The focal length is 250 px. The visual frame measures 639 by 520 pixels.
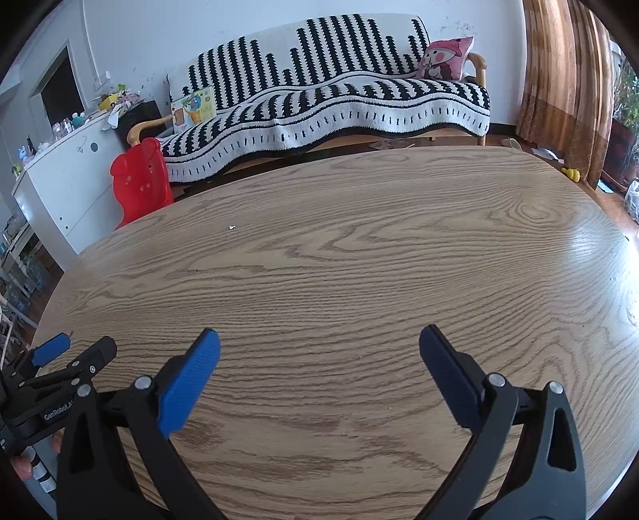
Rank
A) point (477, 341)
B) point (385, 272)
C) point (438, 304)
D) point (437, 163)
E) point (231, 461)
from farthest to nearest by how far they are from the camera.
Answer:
point (437, 163), point (385, 272), point (438, 304), point (477, 341), point (231, 461)

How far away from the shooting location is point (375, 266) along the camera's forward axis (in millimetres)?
209

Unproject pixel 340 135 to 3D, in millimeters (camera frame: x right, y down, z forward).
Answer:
(71, -470, 819)

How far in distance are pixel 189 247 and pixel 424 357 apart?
29.4 centimetres

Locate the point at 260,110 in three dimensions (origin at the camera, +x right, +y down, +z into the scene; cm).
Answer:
(-23.1, -58.2, 79.2)

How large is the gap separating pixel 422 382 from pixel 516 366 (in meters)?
0.074

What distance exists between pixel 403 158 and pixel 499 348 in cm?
30.3

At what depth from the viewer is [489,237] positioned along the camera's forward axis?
0.668ft

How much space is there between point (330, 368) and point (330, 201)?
19.7cm

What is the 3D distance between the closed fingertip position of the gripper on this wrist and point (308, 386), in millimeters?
51

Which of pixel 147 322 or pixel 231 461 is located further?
pixel 147 322

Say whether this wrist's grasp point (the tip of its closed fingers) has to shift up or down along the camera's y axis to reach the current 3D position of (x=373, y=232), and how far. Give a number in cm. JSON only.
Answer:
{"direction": "up", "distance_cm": 6.6}

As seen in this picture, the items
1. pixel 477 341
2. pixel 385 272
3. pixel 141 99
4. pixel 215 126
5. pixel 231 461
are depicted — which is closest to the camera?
pixel 231 461

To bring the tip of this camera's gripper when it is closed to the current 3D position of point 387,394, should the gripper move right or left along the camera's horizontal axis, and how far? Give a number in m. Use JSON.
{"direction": "right", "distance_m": 0.041}

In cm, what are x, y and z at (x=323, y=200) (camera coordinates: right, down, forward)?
(0.3, -7.6, 29.3)

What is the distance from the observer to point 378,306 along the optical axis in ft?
0.594

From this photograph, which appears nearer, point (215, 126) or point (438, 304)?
point (438, 304)

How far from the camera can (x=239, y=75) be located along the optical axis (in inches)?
40.50

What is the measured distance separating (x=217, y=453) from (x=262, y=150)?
92.4 centimetres

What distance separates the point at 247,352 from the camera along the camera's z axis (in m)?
0.174

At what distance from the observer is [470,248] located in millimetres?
199

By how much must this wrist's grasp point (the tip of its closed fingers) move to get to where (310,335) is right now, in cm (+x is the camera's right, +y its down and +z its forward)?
(-0.9, 1.7, 4.7)

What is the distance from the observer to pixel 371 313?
0.178 meters

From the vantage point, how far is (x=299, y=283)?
0.694 ft

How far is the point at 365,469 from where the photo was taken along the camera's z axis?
4.08 inches

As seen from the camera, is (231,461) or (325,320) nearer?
(231,461)

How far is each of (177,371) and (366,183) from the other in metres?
0.295
